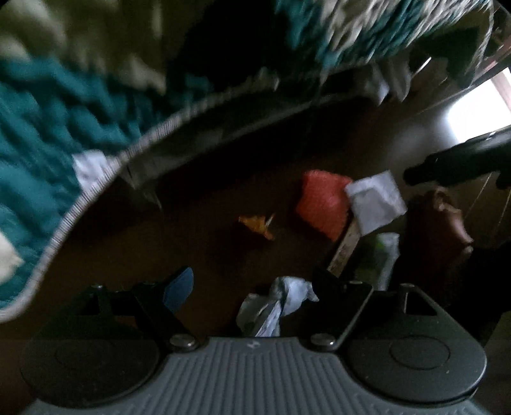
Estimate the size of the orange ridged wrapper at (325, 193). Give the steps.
Real size ≈ 9.7 cm
Opposite edges: (317, 231), (330, 172)
Apparent size = √((330 - 317)² + (231 - 172)²) = 60 px
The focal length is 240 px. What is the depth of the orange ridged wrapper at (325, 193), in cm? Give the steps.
Distance = focal length · real size / apparent size = 240 · 9.7 / 60 = 38.8 cm
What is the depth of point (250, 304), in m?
0.322
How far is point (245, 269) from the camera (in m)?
0.344
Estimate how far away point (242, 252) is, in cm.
34.8
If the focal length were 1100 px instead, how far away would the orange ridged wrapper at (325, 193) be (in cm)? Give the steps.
Distance = focal length · real size / apparent size = 1100 · 9.7 / 60 = 177.8 cm
